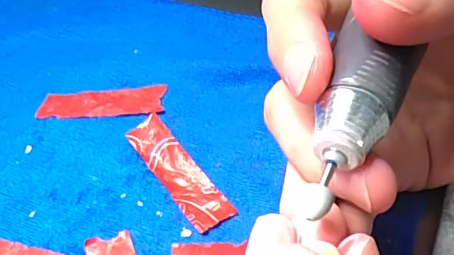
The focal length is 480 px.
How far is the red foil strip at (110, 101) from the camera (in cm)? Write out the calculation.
Opposite edges: (37, 109), (161, 99)
True span: about 5.7 cm
Apparent span = sqrt((161 - 37)^2 + (109 - 99)^2) = 124 px
Distance from the camera = focal length * true span / apparent span = 480 * 5.7 / 124 = 22.1 cm
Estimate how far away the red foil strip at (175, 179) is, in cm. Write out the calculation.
Opposite edges: (137, 125), (219, 223)
True span: about 5.0 cm
Apparent span = sqrt((219 - 137)^2 + (223 - 125)^2) = 128 px
Distance from the camera = focal length * true span / apparent span = 480 * 5.0 / 128 = 18.8 cm
